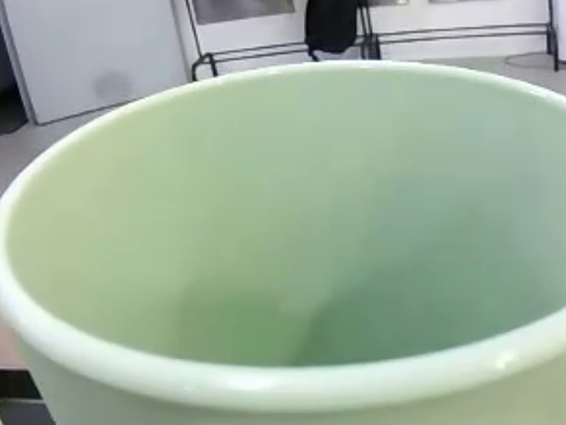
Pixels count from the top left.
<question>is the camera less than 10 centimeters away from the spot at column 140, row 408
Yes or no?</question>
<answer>yes</answer>
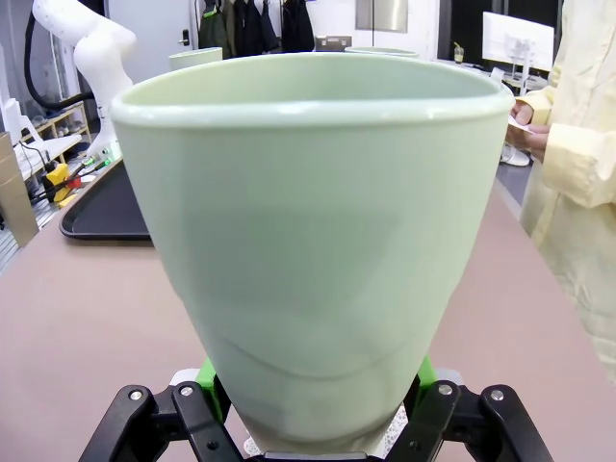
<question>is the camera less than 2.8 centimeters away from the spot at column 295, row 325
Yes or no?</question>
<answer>no</answer>
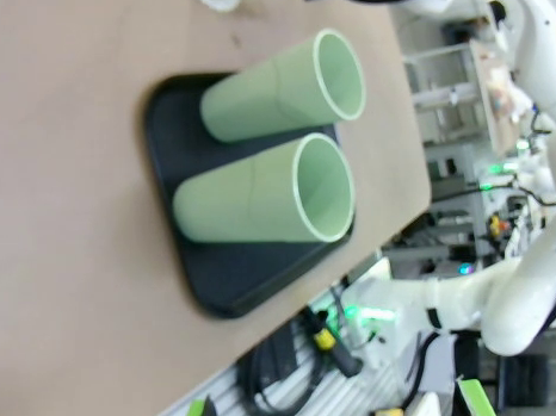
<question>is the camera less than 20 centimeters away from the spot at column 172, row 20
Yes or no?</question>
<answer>no</answer>
